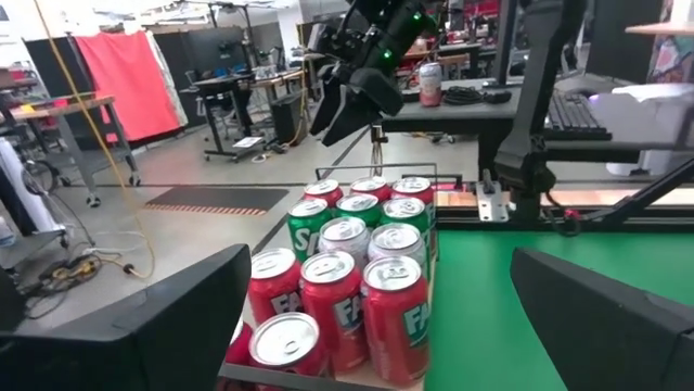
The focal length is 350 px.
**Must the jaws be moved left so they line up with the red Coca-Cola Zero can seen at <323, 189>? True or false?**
True.

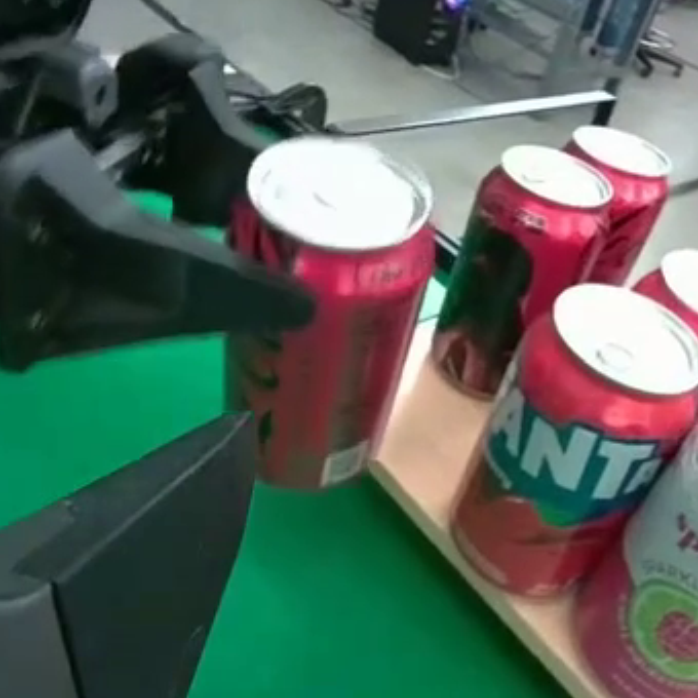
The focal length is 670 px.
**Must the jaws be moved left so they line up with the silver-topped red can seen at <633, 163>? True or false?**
False.

